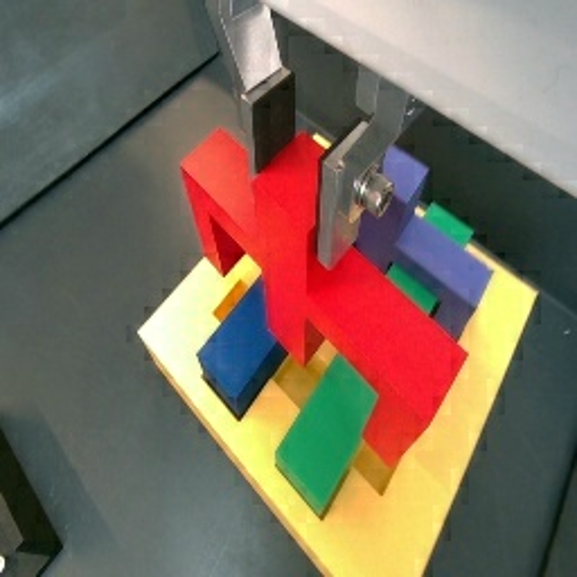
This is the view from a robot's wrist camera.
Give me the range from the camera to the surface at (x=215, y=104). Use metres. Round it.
Around 0.47m.
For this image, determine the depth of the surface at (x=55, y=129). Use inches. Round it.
Around 16in.
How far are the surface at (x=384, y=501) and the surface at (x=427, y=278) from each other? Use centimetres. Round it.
Around 12cm.
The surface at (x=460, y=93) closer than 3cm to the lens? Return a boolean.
False
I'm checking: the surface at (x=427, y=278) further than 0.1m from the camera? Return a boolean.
True
